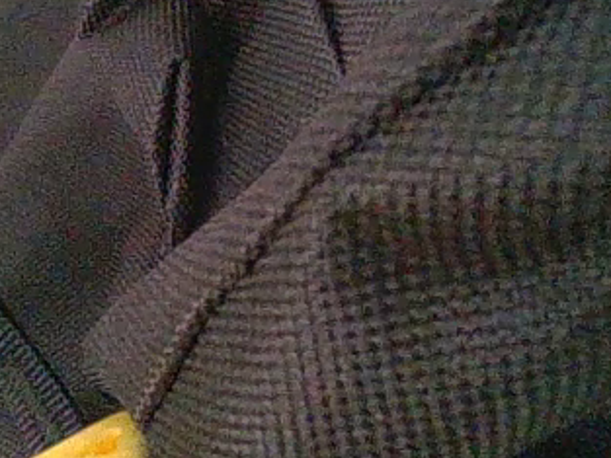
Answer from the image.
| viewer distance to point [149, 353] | 7cm |
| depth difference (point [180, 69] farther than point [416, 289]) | 5cm |
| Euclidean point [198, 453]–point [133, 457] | 2cm |
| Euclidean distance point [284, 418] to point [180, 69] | 7cm |
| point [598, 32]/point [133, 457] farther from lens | point [133, 457] |
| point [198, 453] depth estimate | 7cm |
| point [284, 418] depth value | 6cm |
